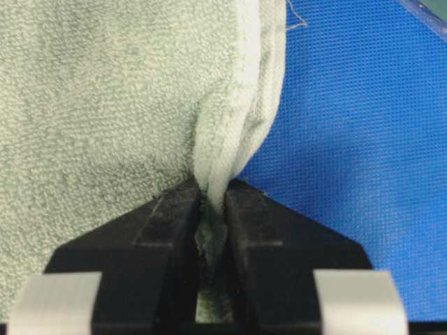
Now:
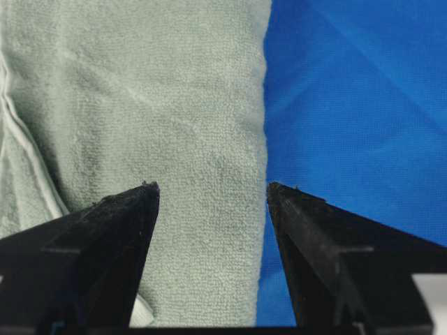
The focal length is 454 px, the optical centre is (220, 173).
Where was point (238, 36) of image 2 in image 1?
out of view
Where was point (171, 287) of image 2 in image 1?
out of view
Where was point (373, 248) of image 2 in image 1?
on the gripper
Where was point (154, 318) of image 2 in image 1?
out of view
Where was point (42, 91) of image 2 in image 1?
out of view
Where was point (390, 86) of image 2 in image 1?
out of view
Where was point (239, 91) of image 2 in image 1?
out of view
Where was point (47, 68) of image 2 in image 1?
out of view
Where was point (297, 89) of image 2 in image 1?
out of view
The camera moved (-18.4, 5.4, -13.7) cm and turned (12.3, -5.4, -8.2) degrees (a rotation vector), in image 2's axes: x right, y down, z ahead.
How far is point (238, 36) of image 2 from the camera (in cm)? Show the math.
In image 1: out of view, so can't triangulate
Depth by eye ≈ 27.4 cm
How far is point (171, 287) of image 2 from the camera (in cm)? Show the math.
In image 1: out of view, so can't triangulate
Depth by eye ≈ 26.2 cm
